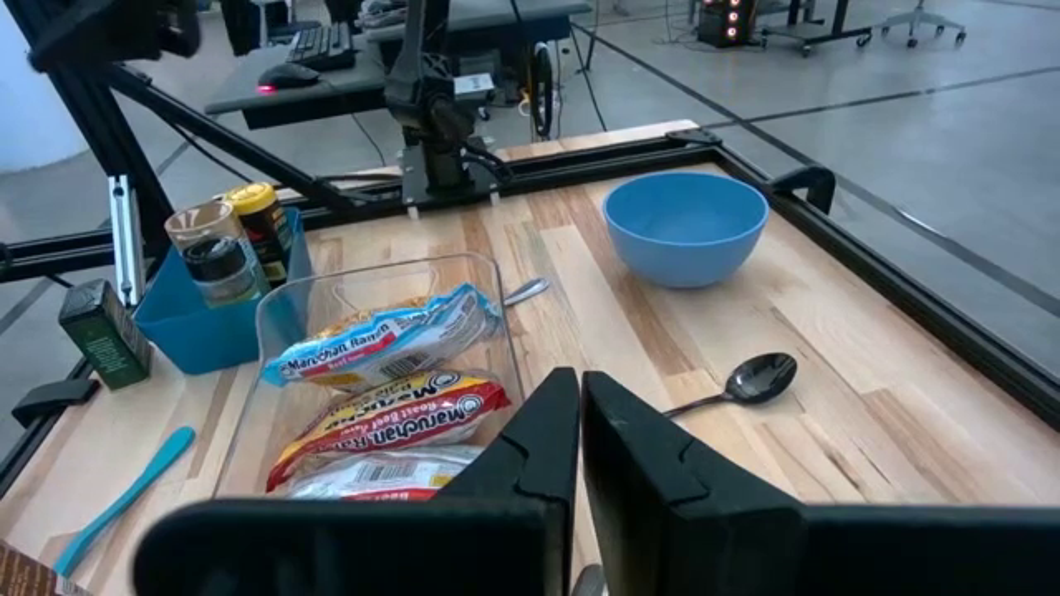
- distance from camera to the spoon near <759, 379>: 39.0 cm
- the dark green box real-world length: 9.6 cm
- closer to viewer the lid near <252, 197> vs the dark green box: the dark green box
